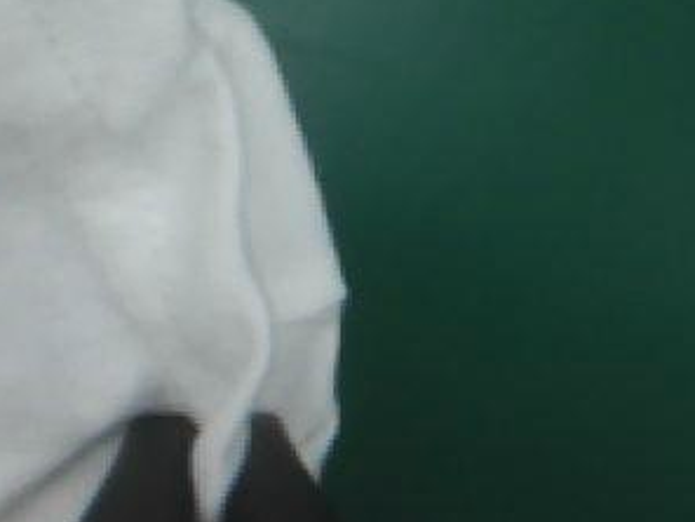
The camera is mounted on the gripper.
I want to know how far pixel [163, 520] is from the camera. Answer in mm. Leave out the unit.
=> 94
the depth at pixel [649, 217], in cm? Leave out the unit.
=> 12.3
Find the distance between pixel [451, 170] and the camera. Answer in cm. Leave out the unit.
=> 11.5
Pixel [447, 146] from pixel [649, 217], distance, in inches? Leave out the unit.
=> 0.9
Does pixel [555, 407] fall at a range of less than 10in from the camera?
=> Yes
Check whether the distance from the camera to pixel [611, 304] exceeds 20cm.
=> No
